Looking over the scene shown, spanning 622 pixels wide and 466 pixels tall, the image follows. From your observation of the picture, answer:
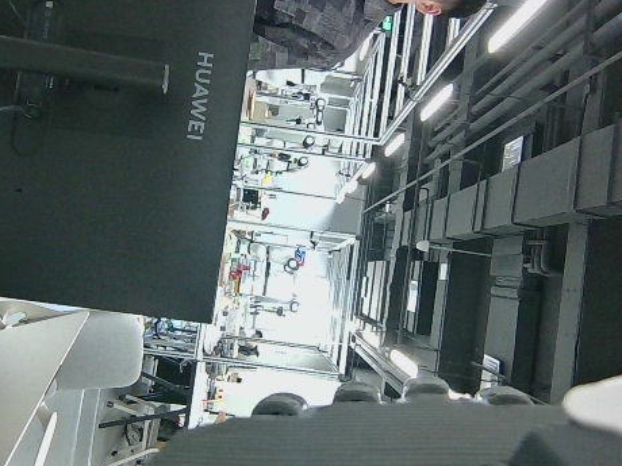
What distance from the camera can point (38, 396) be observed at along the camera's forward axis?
822mm

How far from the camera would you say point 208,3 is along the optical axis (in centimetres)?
73.2

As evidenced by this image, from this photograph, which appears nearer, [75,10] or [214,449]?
[214,449]

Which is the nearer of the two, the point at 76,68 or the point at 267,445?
the point at 267,445

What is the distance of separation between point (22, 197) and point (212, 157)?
0.226 meters

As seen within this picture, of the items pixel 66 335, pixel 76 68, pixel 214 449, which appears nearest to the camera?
pixel 214 449

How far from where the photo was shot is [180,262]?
0.724 m

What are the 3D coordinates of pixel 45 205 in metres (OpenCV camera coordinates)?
(-0.307, -0.031, 0.722)

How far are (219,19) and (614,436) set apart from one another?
720 mm

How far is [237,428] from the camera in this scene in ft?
0.344

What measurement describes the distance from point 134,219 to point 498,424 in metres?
0.659

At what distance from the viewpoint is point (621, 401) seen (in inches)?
3.52

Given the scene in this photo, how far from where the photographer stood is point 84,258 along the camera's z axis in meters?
0.723

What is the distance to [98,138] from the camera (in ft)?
2.374

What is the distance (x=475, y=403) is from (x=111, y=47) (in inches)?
27.92

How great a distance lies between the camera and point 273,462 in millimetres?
96

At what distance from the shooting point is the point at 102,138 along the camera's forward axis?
0.724m

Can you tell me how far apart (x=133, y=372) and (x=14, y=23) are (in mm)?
1039

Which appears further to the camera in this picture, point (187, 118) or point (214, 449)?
point (187, 118)

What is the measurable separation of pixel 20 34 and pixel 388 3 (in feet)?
3.074

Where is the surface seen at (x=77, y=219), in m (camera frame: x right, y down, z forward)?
(-0.270, -0.016, 0.723)

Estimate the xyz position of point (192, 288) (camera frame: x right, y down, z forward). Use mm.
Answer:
(-137, 64, 724)

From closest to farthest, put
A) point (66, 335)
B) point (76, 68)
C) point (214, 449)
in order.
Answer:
point (214, 449) < point (76, 68) < point (66, 335)
